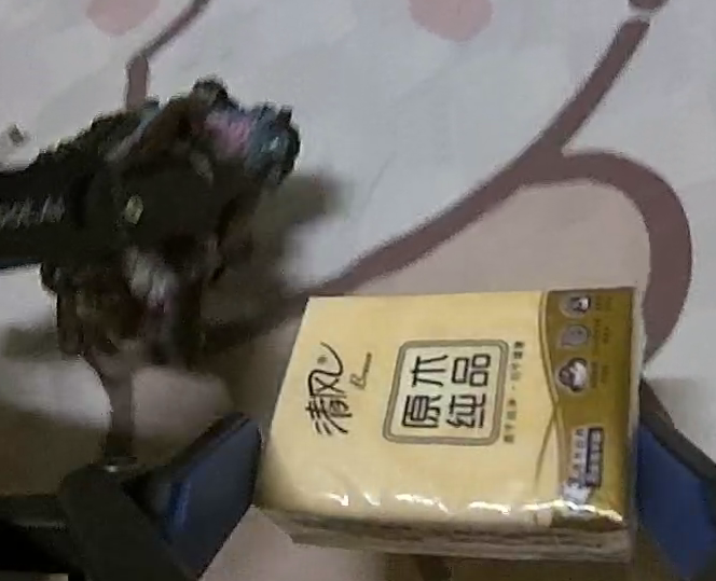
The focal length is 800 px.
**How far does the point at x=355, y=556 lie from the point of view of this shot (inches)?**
roughly 8.0 in

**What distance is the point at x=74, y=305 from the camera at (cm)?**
roughly 23.2 cm

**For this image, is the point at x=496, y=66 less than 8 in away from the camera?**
nope

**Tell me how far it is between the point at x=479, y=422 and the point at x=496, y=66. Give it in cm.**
roughly 17.9 cm

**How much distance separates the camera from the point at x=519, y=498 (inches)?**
roughly 4.4 in

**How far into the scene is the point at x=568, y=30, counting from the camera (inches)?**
roughly 10.3 in

